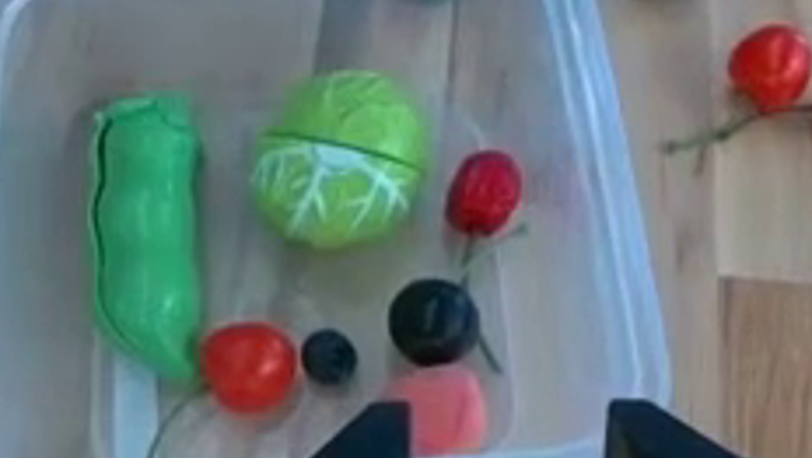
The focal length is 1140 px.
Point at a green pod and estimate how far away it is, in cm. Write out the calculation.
Position in the image: (145, 235)
Edges: (142, 96), (149, 369)
Size in the image = sqrt((149 - 142)^2 + (369 - 96)^2) = 273 px
True size ≈ 8.3 cm
Distance = focal length * true size / size in the image = 1140 * 8.3 / 273 = 34.7 cm
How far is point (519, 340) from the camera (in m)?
0.335
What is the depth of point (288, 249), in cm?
34.5
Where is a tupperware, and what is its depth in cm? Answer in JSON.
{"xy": [285, 372], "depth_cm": 31.4}
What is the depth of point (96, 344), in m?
0.331
